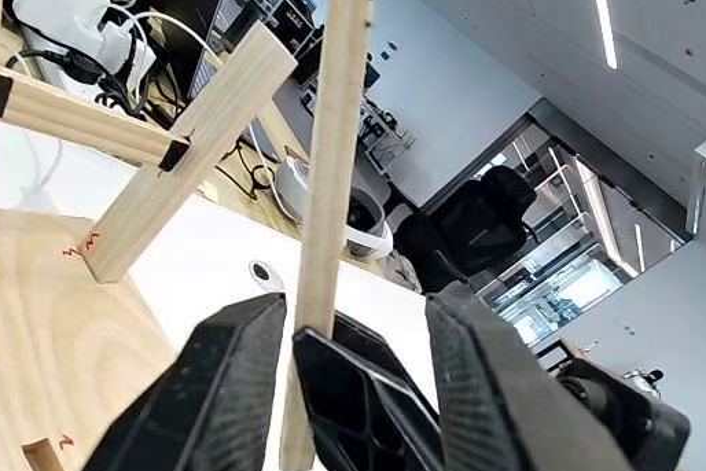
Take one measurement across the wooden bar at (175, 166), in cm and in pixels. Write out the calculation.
Actual size ≈ 21.1 cm
Edges: (91, 269), (280, 42)
Apparent size = √((280 - 91)² + (269 - 42)²) = 295 px
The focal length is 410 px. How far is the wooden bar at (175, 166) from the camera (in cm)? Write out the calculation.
Distance from the camera = focal length · actual size / apparent size = 410 · 21.1 / 295 = 29.3 cm
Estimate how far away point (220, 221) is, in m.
0.574
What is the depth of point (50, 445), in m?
0.217
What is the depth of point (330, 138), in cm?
9.3
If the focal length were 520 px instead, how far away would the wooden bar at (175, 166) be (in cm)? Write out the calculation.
Distance from the camera = focal length · actual size / apparent size = 520 · 21.1 / 295 = 37.2 cm
